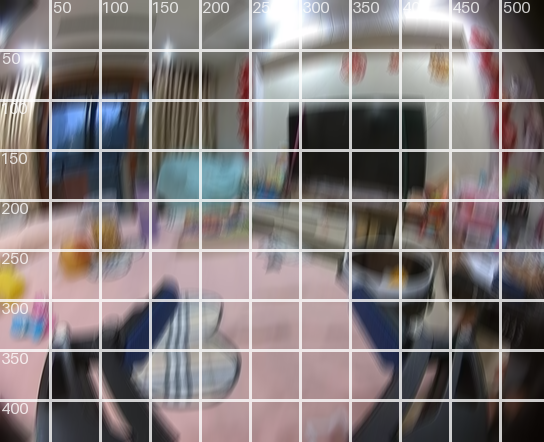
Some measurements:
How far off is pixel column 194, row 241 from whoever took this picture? About 0.49m.
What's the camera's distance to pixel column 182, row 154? About 2.51m.
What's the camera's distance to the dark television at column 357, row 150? About 1.40m.
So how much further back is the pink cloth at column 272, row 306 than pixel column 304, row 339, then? About 0.07m.
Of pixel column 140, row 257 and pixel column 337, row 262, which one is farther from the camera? Pixel column 337, row 262.
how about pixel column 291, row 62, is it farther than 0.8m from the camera Yes.
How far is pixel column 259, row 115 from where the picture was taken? About 2.18m.
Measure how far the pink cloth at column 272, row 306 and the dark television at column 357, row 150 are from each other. About 1.47m.
